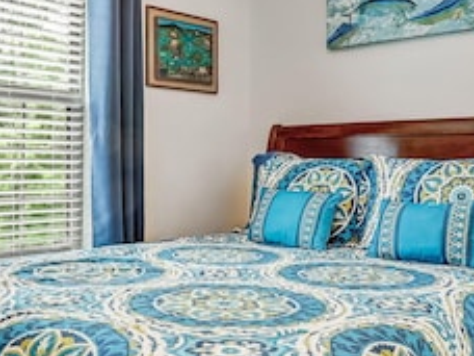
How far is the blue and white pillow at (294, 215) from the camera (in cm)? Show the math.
Opposite edges: (253, 215), (333, 221)
Physical size ~ 32.9 cm
Size in the image = sqrt((333 - 253)**2 + (221 - 215)**2) = 80 px
Focal length ~ 610 px
Distance from the camera = focal length * physical size / size in the image = 610 * 32.9 / 80 = 250.9 cm
